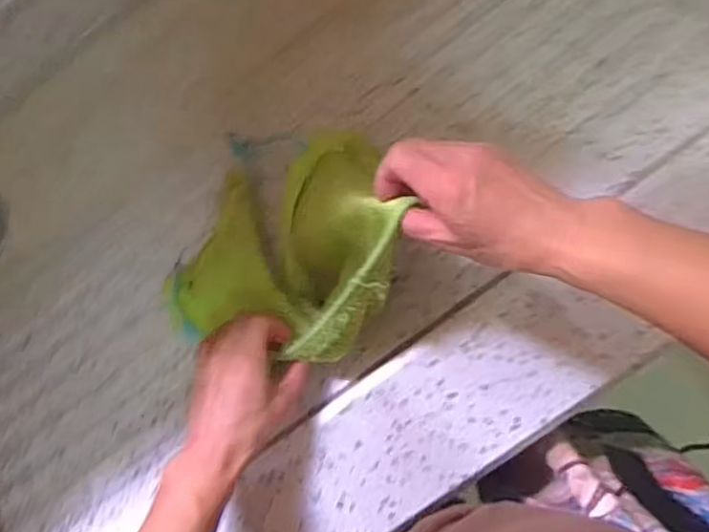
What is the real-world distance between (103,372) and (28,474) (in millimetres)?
119

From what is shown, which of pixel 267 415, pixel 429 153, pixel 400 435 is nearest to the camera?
pixel 429 153

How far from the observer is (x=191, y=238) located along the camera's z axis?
0.65 m

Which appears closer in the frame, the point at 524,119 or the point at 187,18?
the point at 524,119

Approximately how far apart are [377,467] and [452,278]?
0.541ft

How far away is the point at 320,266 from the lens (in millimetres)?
559

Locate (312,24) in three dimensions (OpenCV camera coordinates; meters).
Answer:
(-0.047, -0.265, 0.725)

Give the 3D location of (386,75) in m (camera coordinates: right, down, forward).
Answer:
(0.031, -0.193, 0.678)

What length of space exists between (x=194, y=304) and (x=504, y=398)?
0.948ft

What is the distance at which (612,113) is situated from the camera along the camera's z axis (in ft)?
1.90

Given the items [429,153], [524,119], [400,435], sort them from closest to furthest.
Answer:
[429,153], [400,435], [524,119]

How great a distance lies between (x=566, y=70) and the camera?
60.8 cm

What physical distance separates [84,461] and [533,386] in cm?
40.6

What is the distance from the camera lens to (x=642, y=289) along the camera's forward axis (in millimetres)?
359

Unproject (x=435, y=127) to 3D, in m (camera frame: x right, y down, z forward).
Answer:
(0.074, -0.130, 0.634)

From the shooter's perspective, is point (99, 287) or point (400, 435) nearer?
point (400, 435)

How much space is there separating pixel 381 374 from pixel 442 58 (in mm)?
319

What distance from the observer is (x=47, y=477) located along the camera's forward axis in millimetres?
608

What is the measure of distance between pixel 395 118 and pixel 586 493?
0.36 m

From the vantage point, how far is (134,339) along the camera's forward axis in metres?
0.64

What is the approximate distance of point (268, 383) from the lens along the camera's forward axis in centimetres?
49.7

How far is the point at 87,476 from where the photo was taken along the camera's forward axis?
59.7 centimetres

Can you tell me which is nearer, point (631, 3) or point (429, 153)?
point (429, 153)
